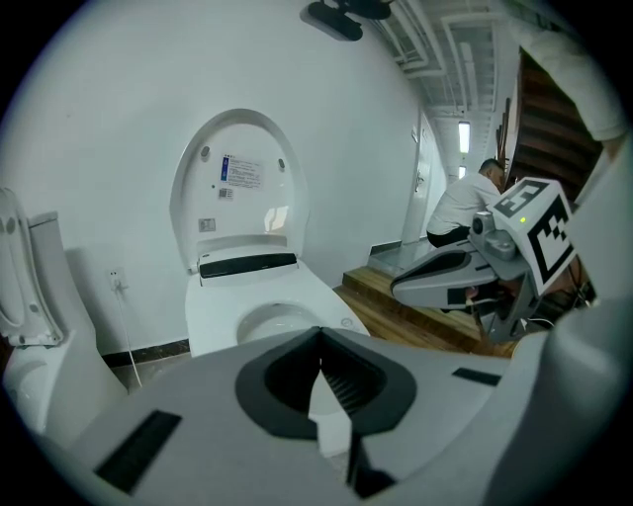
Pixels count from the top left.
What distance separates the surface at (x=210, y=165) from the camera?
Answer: It's 35.2 cm away.
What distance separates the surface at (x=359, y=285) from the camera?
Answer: It's 104.4 cm away.
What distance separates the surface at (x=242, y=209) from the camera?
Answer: It's 43.8 cm away.
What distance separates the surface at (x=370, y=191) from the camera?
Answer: It's 104.6 cm away.
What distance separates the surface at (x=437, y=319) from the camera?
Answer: It's 64.5 cm away.
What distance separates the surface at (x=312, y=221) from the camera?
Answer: It's 79.9 cm away.
